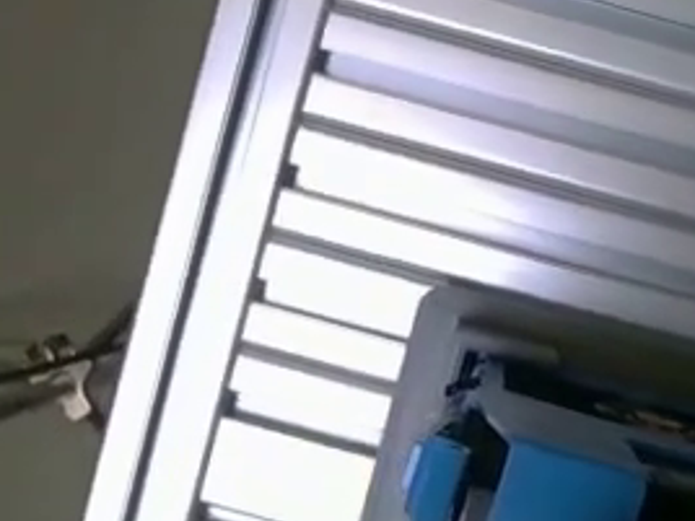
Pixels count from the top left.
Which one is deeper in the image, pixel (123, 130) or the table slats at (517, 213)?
Pixel (123, 130).
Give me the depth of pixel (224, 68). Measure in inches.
13.8 inches.
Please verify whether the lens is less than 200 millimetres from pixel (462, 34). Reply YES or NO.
NO.
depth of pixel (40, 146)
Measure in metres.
1.151 metres.
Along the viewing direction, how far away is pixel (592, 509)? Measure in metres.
0.179 metres.
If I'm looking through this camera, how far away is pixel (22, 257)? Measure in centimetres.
115.8 centimetres.
